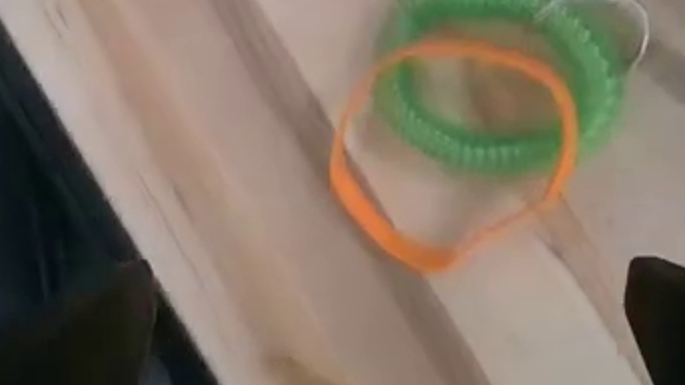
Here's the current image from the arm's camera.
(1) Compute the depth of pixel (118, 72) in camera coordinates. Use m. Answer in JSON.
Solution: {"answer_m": 0.204}
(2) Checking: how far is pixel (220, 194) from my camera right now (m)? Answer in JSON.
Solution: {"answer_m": 0.199}
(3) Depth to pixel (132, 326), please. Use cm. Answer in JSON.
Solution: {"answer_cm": 9.8}
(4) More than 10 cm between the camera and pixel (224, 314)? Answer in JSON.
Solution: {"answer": true}
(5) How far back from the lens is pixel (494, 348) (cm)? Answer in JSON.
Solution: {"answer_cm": 16.8}
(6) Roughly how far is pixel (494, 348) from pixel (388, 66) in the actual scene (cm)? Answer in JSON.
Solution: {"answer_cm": 7.7}
